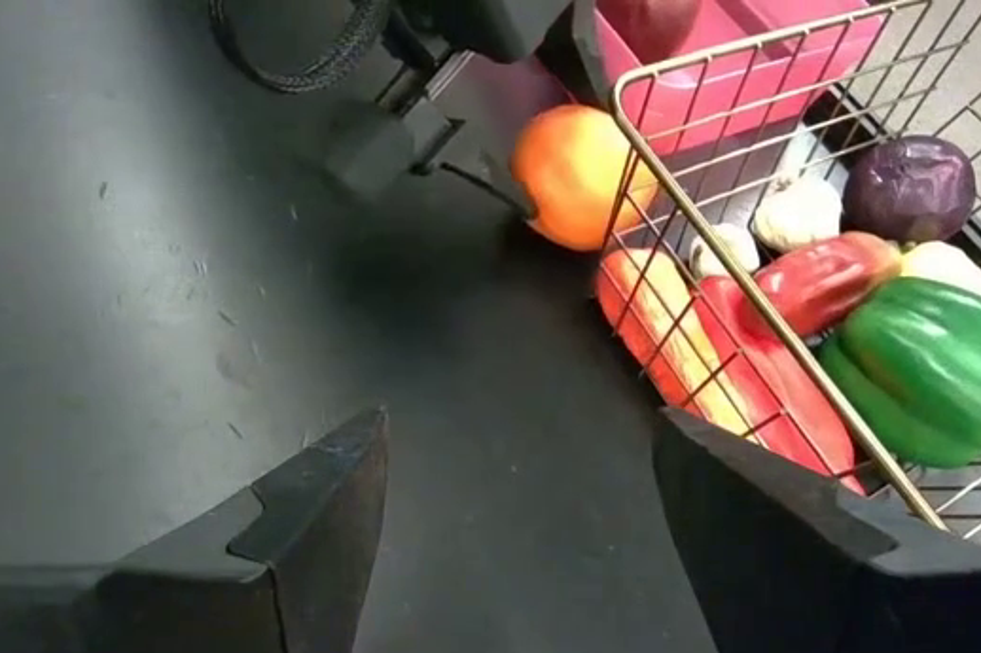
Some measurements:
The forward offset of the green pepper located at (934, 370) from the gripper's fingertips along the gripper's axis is 15 cm.
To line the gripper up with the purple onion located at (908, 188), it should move 23 cm right and 1 cm up.
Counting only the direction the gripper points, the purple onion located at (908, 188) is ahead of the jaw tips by 25 cm.
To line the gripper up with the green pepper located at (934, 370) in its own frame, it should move 19 cm right and 5 cm down.
